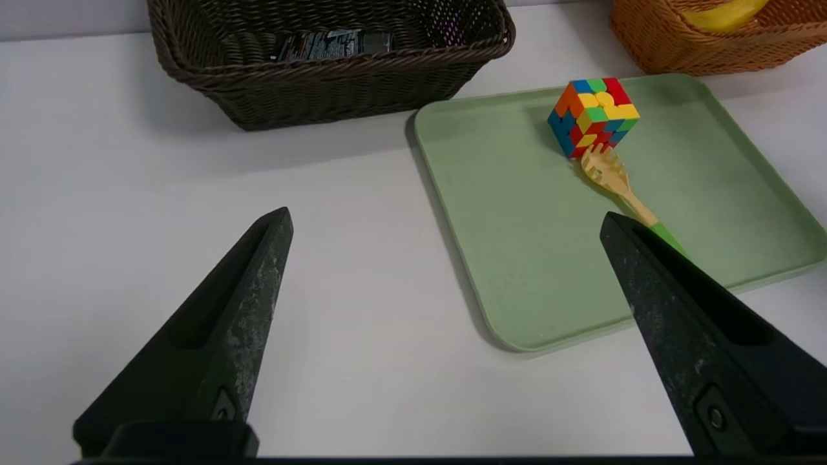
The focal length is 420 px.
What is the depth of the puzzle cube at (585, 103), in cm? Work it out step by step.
Actual span ≈ 7.0 cm
Opposite edges: (575, 81), (606, 144)
Span in the image = √((606 − 575)² + (144 − 81)²) = 70 px
Depth = focal length × actual span ÷ span in the image = 420 × 7.0 ÷ 70 = 42.0 cm
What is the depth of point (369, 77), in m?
0.349
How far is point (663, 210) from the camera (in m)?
0.420
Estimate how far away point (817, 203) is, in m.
0.453
